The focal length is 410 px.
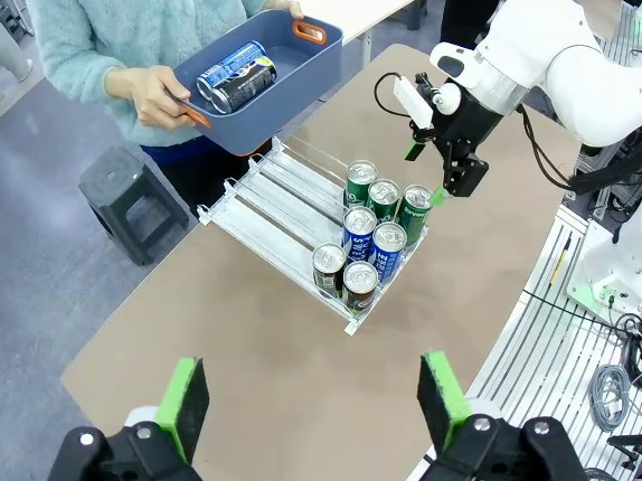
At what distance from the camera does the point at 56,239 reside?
1810mm

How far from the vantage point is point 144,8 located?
1.901ft

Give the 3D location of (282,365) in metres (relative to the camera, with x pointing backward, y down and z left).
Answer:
(-0.656, 0.211, 0.065)

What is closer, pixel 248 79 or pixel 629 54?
pixel 248 79

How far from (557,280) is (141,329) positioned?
0.923m

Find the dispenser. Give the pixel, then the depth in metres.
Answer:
[280,194], 0.809 metres

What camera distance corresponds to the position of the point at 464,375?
2.095 feet

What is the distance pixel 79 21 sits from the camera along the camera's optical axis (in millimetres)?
547

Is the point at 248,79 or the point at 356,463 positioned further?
the point at 248,79

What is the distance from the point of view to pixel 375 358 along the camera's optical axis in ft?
2.162

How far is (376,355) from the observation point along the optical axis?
0.661m

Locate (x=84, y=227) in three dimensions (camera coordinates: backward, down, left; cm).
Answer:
(-184.2, -6.5, 122.5)

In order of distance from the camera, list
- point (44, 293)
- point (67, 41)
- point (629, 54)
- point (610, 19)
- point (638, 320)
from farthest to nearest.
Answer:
point (44, 293), point (629, 54), point (610, 19), point (638, 320), point (67, 41)

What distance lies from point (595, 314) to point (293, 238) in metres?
0.739

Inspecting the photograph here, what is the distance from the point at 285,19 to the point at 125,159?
106.7 cm

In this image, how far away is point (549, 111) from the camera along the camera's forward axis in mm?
2182

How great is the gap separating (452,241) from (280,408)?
44.5 centimetres

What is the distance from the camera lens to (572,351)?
772 mm
